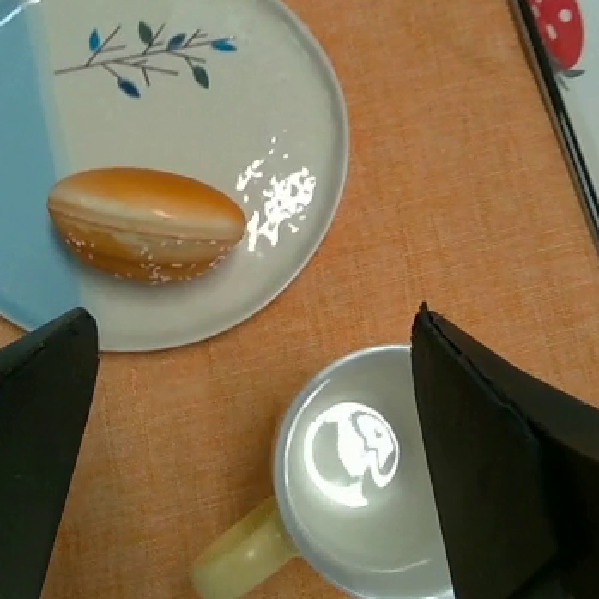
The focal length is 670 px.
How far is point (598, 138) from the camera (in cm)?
35.6
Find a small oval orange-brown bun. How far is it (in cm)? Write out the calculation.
Location: (138, 223)
Edge pixels: (55, 225), (244, 225)
Apparent size = 244 - 55 = 189 px
Real size ≈ 8.0 cm
Depth = focal length × real size / apparent size = 670 × 8.0 / 189 = 28.4 cm
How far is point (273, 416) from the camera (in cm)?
31.0
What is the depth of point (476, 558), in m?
0.10
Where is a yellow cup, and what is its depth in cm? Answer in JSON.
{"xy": [352, 508], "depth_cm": 29.5}
